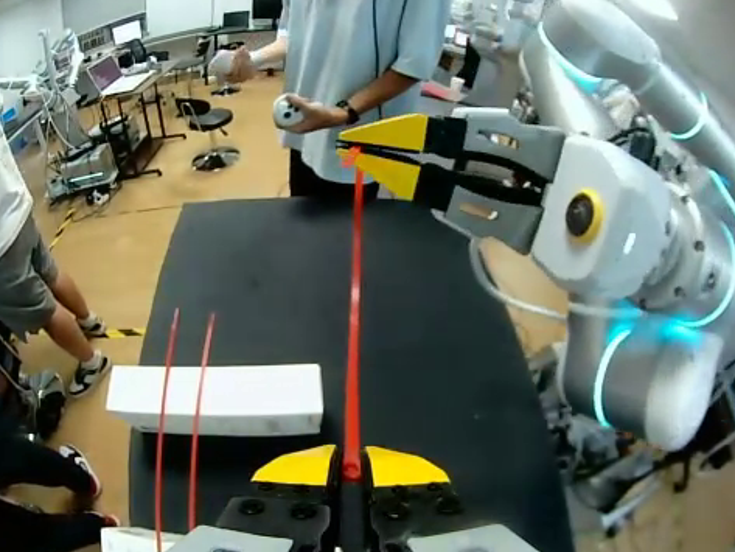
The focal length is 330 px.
Prompt: Give a pixel on a white box, and its distance along the optical axis in centimetres.
Response: 216,398, 32.9 cm

Prompt: From the camera's point of view, which is nearer: point 502,279 or point 316,302?
Response: point 316,302

